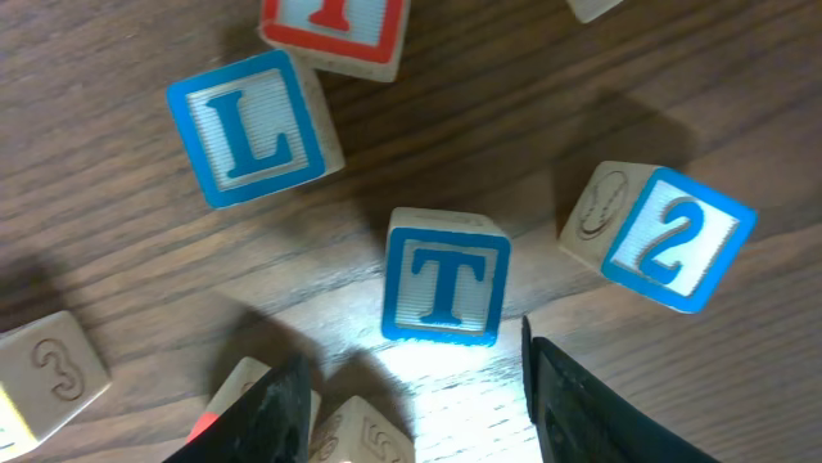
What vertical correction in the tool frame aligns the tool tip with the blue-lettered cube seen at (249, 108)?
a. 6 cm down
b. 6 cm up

b. 6 cm up

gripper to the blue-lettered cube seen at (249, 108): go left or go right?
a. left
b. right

a. left

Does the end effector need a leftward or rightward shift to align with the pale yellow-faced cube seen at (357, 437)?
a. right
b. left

b. left

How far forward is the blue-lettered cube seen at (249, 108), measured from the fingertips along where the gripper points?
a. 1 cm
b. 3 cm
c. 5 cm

b. 3 cm

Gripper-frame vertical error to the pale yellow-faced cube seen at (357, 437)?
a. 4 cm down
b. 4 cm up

a. 4 cm down

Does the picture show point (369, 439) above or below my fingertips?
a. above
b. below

b. below

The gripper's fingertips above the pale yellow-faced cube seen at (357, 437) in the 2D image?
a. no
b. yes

b. yes

